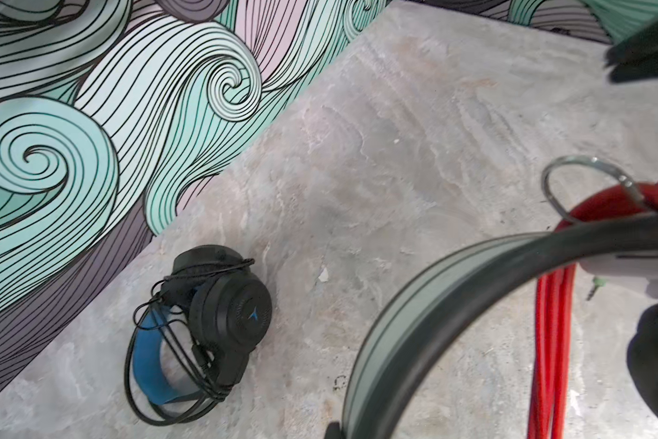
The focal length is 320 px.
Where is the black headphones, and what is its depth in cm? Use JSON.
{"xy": [210, 289], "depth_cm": 37.1}
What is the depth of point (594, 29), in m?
0.57
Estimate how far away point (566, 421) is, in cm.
31.7
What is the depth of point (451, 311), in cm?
6.6
